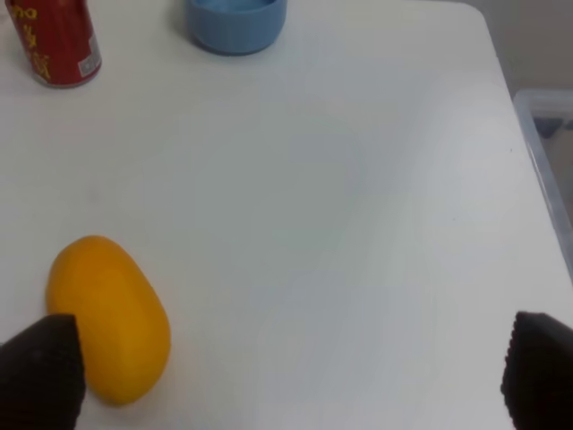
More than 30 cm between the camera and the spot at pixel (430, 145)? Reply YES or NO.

YES

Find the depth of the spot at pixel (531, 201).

Around 48.3 cm

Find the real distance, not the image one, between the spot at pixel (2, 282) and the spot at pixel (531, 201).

Around 43.5 cm

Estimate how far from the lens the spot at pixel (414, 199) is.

Around 47.6 cm

